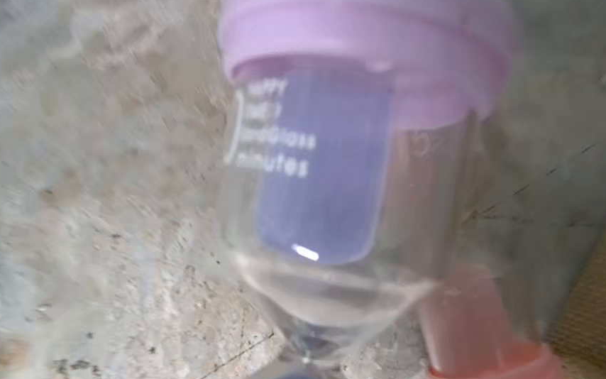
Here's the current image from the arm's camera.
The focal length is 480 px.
Q: Is it pixel <586, 168> or pixel <25, 172> that's farther from the camera?
A: pixel <586, 168>
Q: Is it pixel <527, 110> or pixel <124, 237> that's farther from the camera?
A: pixel <527, 110>
Q: How much is the distance from pixel <25, 172> to pixel <531, 187> in millimetres? No need to be exact.
A: approximately 198 mm
Q: How far off is pixel <27, 58> from whoever took this picture in millimetres? No need to be exact.
A: approximately 180 mm
Q: Pixel <202, 108> — depth in millimetres? No need to be exact.
A: approximately 188 mm
Q: please estimate depth for pixel <531, 187>
I need it in millimetres. No need to be exact.
A: approximately 202 mm
Q: In three-dimensional space, how far apart are pixel <124, 237> and pixel <27, 58> in millimetres? No need to be exact.
A: approximately 74 mm
